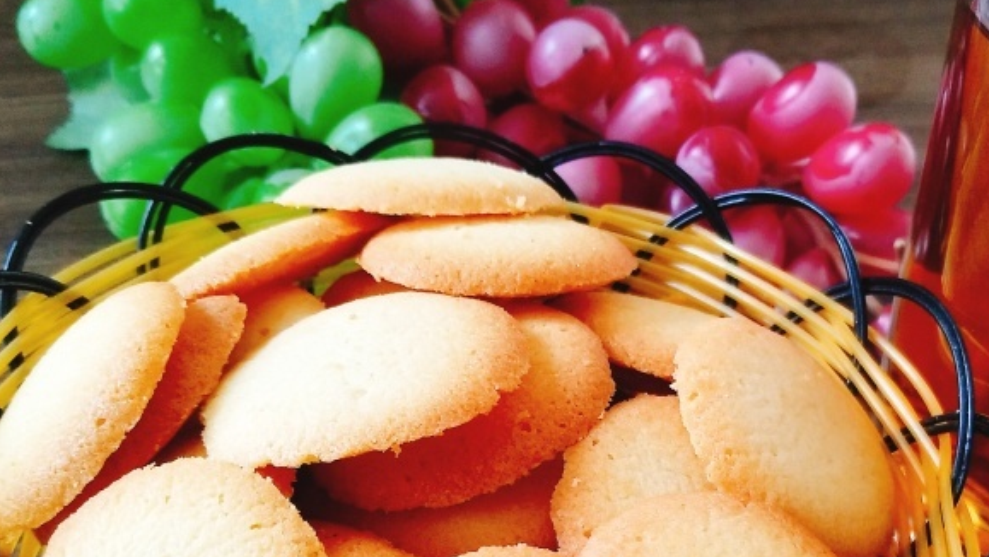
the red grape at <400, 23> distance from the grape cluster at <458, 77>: 0.7 inches
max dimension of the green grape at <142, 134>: 0.9 inches
